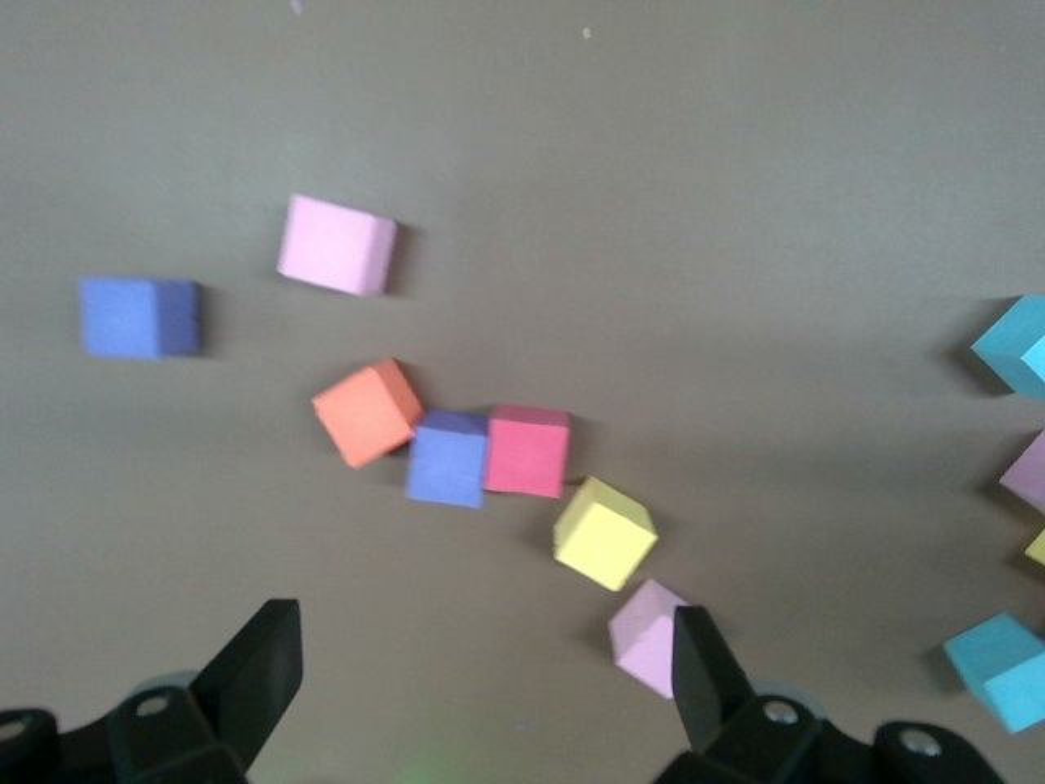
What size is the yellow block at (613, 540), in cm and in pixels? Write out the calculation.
True span ≈ 7.7 cm
Edge pixels: (564, 512), (642, 557)
Span in pixels = √((642 − 564)² + (557 − 512)²) = 90 px
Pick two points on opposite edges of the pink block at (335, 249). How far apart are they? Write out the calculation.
True span ≈ 5.9 cm
Edge pixels: (326, 286), (346, 208)
Span in pixels = √((346 − 326)² + (286 − 208)²) = 81 px
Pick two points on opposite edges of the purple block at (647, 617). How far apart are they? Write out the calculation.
True span ≈ 8.3 cm
Edge pixels: (637, 678), (654, 581)
Span in pixels = √((654 − 637)² + (678 − 581)²) = 98 px
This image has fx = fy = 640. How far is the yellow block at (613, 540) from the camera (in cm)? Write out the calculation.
Depth = focal length × true span ÷ span in pixels = 640 × 7.7 ÷ 90 = 54.8 cm
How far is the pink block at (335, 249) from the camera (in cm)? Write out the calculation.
Depth = focal length × true span ÷ span in pixels = 640 × 5.9 ÷ 81 = 46.6 cm
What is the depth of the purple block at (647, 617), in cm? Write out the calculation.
Depth = focal length × true span ÷ span in pixels = 640 × 8.3 ÷ 98 = 54.2 cm
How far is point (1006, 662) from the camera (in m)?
0.543
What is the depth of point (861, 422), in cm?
54.8
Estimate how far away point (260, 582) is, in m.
0.598
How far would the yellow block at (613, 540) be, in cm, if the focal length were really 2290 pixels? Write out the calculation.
Depth = focal length × true span ÷ span in pixels = 2290 × 7.7 ÷ 90 = 195.9 cm
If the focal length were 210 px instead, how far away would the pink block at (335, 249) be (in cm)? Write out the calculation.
Depth = focal length × true span ÷ span in pixels = 210 × 5.9 ÷ 81 = 15.3 cm
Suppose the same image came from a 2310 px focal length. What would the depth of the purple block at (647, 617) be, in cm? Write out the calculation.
Depth = focal length × true span ÷ span in pixels = 2310 × 8.3 ÷ 98 = 195.6 cm
